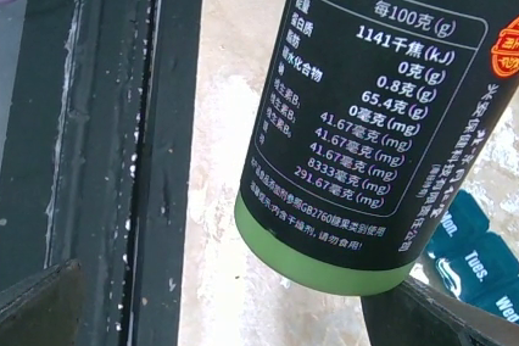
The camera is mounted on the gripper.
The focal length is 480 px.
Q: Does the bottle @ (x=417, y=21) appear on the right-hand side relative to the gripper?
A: Yes.
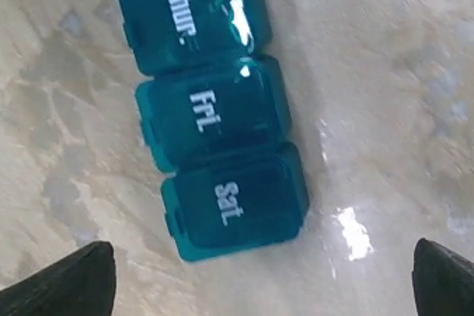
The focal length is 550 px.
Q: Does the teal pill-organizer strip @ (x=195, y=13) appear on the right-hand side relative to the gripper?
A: No.
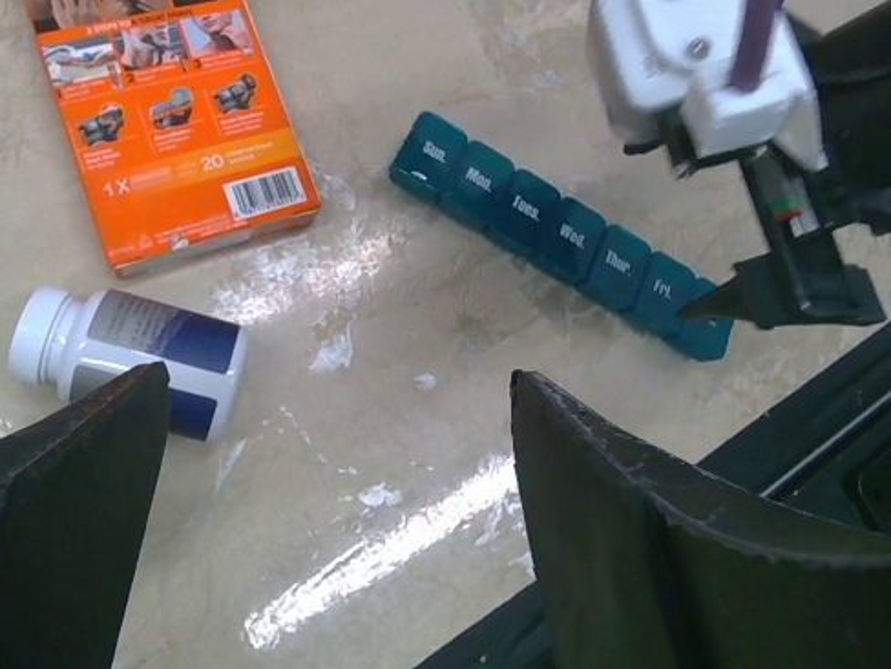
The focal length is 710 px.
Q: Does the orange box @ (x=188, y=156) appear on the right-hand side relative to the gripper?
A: No.
